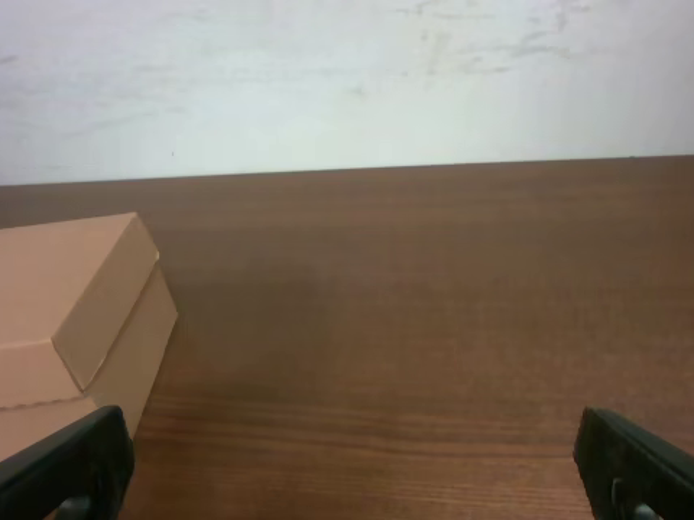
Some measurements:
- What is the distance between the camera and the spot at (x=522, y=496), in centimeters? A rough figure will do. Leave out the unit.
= 25
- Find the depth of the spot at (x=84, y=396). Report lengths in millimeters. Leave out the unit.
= 256
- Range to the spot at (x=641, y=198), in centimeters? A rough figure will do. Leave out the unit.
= 49
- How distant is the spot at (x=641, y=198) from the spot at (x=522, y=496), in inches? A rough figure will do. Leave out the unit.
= 15
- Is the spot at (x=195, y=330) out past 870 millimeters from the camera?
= no
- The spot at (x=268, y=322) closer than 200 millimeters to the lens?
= no
